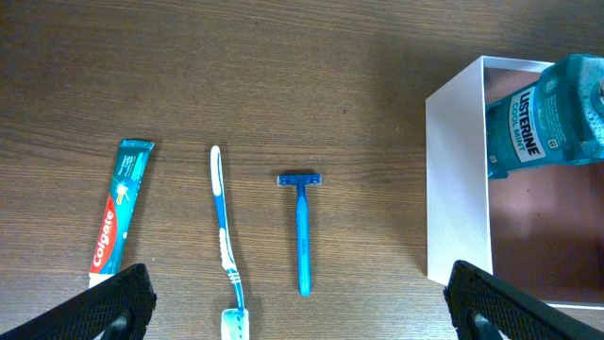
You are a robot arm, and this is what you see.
Q: Trimming the image from the bottom edge upward, which of the toothbrush at 236,316 or the blue razor at 300,180 stays visible longer?
A: The blue razor
Q: A tray lid slides in from the camera's right side. Which is hidden first: the blue razor at 300,180 or the toothpaste tube at 135,149?
A: The blue razor
Q: Which way should a virtual pan shift the view, right or left, so that the toothpaste tube at 135,149 drifts toward the edge?
A: Right
